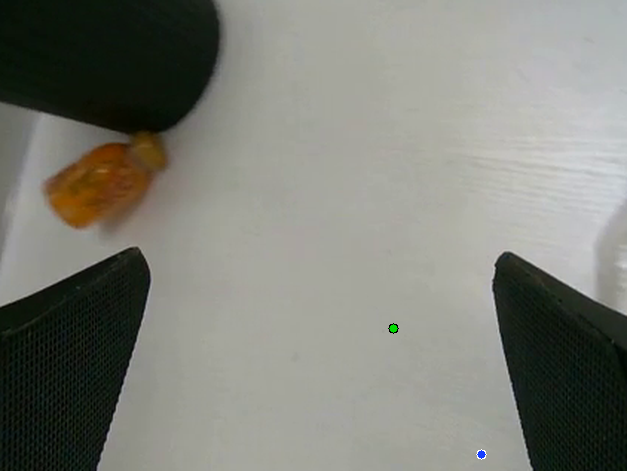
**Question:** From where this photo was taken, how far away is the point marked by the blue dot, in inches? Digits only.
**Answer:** 16.3

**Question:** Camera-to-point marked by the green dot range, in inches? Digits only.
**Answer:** 18.1

